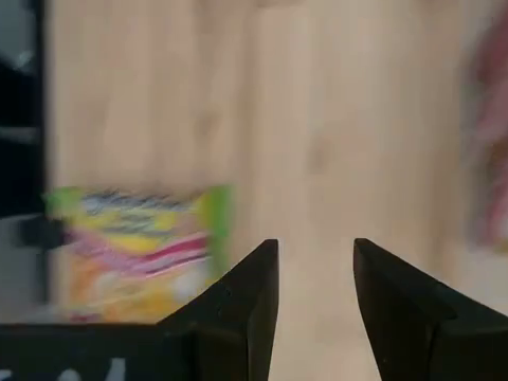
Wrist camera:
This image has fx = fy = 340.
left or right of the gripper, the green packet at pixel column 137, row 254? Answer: left
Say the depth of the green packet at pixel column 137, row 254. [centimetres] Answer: 24.9 centimeters
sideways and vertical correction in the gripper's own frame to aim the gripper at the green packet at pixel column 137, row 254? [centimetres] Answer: 12.0 centimeters to the left, then 7.3 centimeters down
